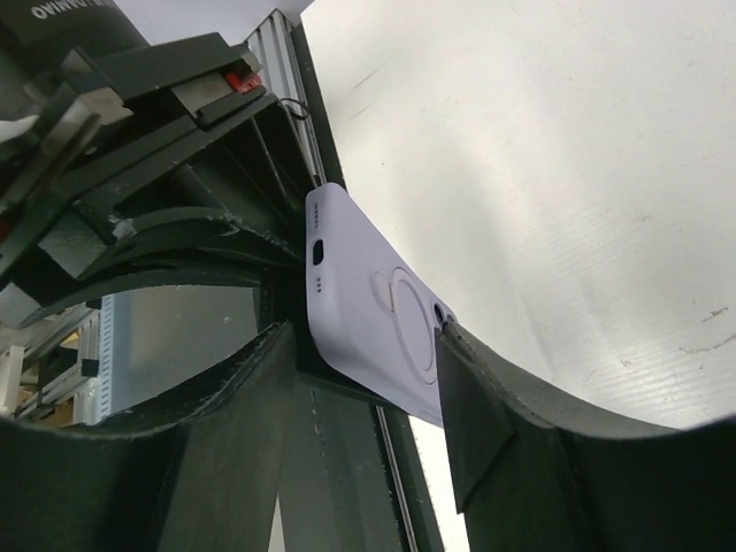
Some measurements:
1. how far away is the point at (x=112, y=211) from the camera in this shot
about 9.8 cm
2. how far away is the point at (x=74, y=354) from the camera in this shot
about 78.7 cm
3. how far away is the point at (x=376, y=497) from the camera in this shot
about 37.7 cm
